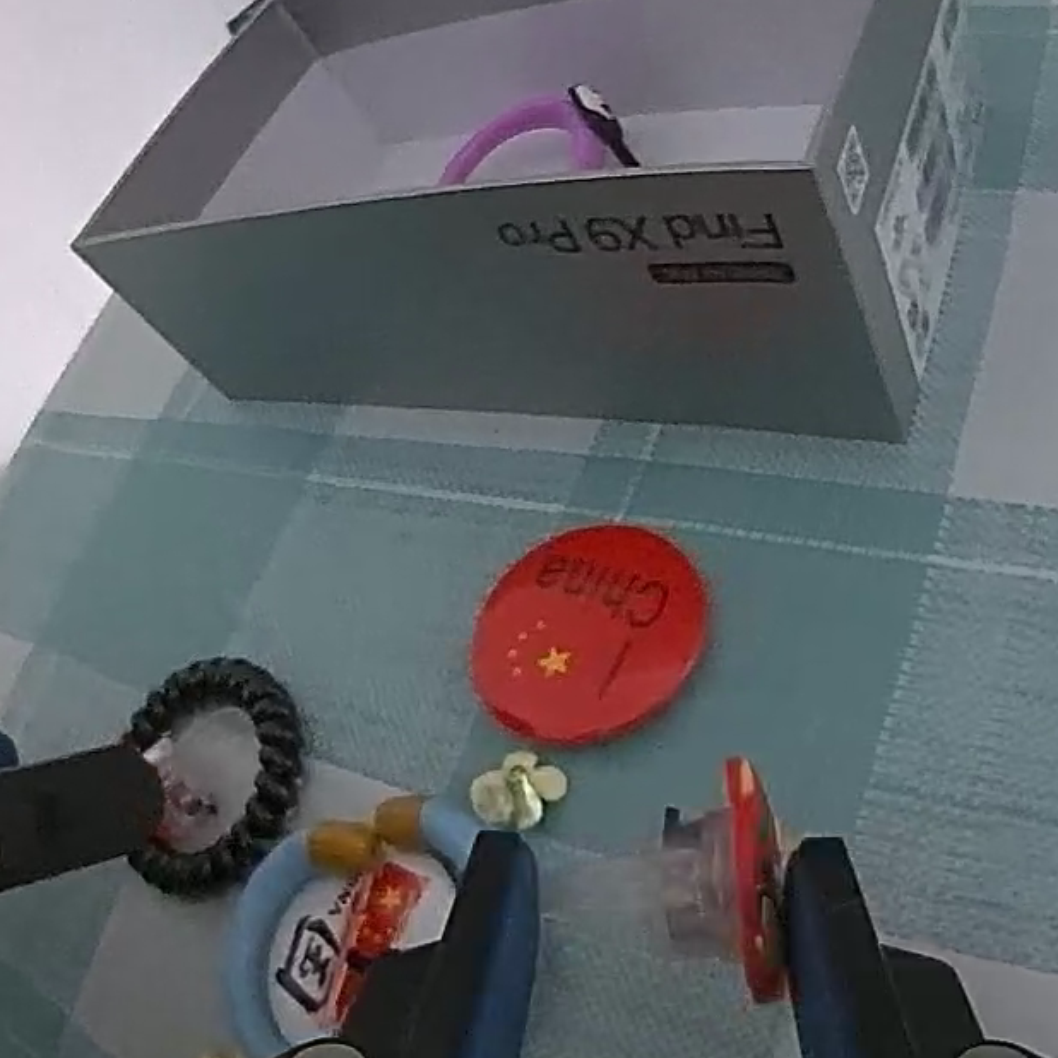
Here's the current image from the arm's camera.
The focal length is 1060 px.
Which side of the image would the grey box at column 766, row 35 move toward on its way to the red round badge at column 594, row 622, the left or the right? left
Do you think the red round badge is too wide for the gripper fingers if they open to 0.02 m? yes
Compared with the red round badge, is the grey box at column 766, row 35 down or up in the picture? up
